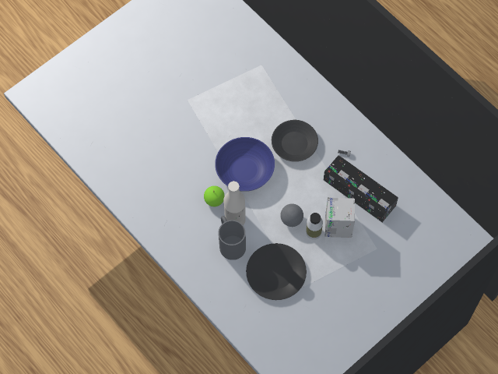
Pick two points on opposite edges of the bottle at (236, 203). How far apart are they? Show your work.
Physical size ≈ 5.6 cm
Edge pixels: (224, 203), (244, 203)
Size in pixels = 244 - 224 = 20 px
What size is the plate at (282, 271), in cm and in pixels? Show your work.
Physical size ≈ 17.0 cm
Edge pixels: (246, 271), (306, 271)
Size in pixels = 306 - 246 = 60 px
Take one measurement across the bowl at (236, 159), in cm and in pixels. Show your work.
Physical size ≈ 17.1 cm
Edge pixels: (218, 150), (270, 176)
Size in pixels = √((270 - 218)² + (176 - 150)²) = 58 px
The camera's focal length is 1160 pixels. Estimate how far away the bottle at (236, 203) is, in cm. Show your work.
Depth = focal length · physical size / size in pixels = 1160 · 5.6 / 20 = 324.8 cm
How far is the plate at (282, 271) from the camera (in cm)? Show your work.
Depth = focal length · physical size / size in pixels = 1160 · 17.0 / 60 = 328.7 cm
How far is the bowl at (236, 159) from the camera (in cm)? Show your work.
Depth = focal length · physical size / size in pixels = 1160 · 17.1 / 58 = 342.0 cm
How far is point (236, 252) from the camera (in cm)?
326.6
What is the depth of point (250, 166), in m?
3.431
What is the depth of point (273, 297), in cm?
325.1
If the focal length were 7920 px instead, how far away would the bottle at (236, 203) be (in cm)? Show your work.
Depth = focal length · physical size / size in pixels = 7920 · 5.6 / 20 = 2217.6 cm
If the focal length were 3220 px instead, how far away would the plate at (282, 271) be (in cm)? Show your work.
Depth = focal length · physical size / size in pixels = 3220 · 17.0 / 60 = 912.3 cm
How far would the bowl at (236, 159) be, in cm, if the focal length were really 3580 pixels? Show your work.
Depth = focal length · physical size / size in pixels = 3580 · 17.1 / 58 = 1055.5 cm
